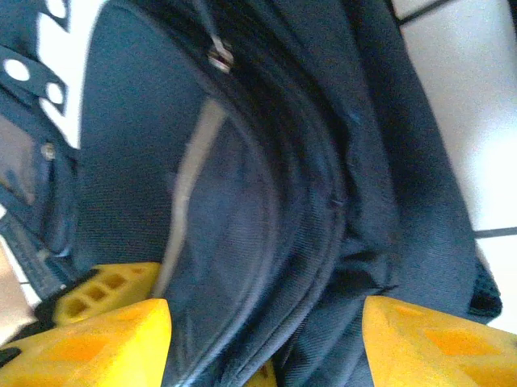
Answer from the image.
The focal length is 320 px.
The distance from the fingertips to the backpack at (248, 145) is 58 mm.
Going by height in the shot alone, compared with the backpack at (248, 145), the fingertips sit lower.
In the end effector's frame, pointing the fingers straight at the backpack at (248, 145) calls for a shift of 6 mm to the left and 37 mm up.
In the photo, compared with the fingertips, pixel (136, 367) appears lower.
